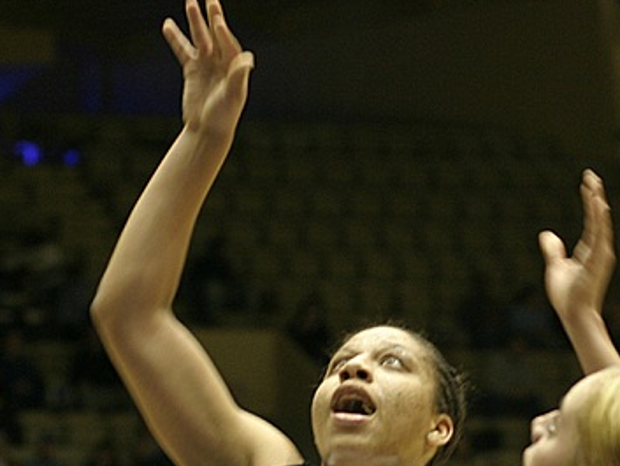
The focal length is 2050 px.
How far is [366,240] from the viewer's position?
2025 centimetres

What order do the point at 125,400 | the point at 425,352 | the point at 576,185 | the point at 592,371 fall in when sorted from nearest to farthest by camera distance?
the point at 592,371
the point at 425,352
the point at 125,400
the point at 576,185

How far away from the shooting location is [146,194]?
10.8ft

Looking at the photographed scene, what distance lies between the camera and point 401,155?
854 inches

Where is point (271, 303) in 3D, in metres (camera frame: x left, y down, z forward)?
(0.35, 0.64, 18.67)

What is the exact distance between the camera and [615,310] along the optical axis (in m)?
19.5

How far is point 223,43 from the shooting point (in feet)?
10.8

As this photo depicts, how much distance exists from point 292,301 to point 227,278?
0.91m

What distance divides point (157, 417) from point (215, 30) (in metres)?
0.63

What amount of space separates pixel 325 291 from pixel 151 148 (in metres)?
2.85

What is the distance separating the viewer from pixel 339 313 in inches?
762

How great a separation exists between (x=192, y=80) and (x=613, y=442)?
1.15 meters

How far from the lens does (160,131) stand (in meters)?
21.6

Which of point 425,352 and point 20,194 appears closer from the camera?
point 425,352

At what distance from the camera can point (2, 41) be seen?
22.8 meters

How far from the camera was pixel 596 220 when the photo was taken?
10.2 ft

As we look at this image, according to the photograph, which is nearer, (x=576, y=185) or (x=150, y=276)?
(x=150, y=276)

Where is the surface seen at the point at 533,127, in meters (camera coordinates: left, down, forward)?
(-2.47, -1.16, 22.80)

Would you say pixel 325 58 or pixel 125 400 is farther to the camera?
pixel 325 58

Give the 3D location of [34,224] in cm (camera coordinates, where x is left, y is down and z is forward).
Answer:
(263, -8, 1959)

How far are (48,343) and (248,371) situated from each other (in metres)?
1.79

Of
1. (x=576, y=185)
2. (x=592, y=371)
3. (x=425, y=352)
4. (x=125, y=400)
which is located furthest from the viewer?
(x=576, y=185)

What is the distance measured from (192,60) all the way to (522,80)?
19810 millimetres
